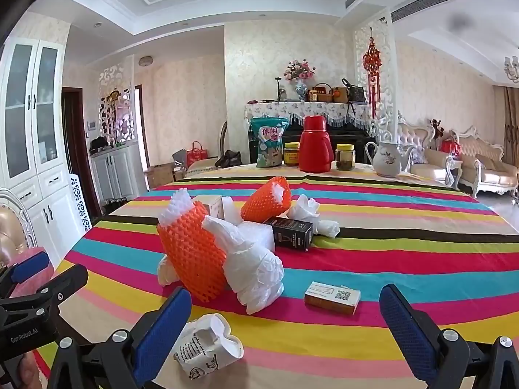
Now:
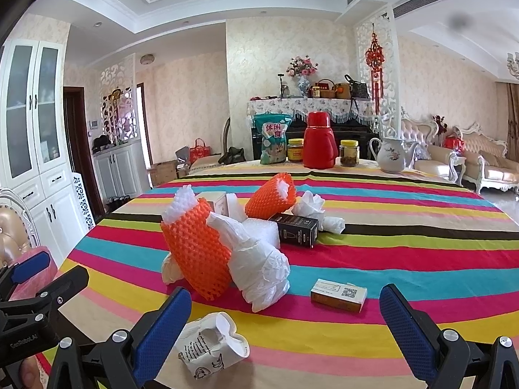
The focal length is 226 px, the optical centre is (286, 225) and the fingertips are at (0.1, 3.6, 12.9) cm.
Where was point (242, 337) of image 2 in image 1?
[237, 338]
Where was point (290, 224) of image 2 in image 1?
[285, 228]
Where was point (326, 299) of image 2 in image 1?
[320, 302]
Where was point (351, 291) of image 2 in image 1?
[345, 293]
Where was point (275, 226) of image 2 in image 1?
[270, 229]
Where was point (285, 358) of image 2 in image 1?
[280, 359]
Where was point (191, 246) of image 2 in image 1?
[187, 249]
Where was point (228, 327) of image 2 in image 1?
[222, 328]
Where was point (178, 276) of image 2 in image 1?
[174, 278]
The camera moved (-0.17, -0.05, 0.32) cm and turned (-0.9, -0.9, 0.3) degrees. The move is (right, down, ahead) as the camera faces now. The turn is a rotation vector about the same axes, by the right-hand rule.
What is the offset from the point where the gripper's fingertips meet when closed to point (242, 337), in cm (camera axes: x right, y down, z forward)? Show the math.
In image 1: (237, 338)
Lens distortion: too large to triangulate
Estimated depth ≈ 20.3 cm
Right of the camera ≈ -4.4 cm
Down from the camera ≈ 11.1 cm
From the fingertips = (right, down, depth) - fingertips = (-4.4, 11.1, 20.3) - (0.1, 3.6, 12.9) = (-4.5, 7.5, 7.4) cm
If I closed now, would that point be between the fingertips? no
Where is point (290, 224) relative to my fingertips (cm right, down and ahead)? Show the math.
In image 1: (285, 228)
Lens distortion: small
With the camera's turn undone = (285, 228) rotated by (0.9, 0.9, -0.3) degrees = (289, 224)
Parallax in x = 289 - 290 = -1 px, too small to triangulate
Estimated depth ≈ 38.6 cm
Right of the camera = (x - centre x) · depth / focal length = (290 - 286) · 38.6 / 226 = 0.7 cm
Down from the camera = (y - centre y) · depth / focal length = (224 - 225) · 38.6 / 226 = -0.2 cm
From the fingertips = (right, down, depth) - fingertips = (0.7, -0.2, 38.6) - (0.1, 3.6, 12.9) = (0.6, -3.8, 25.7) cm
If I closed now, would that point be between the fingertips? no
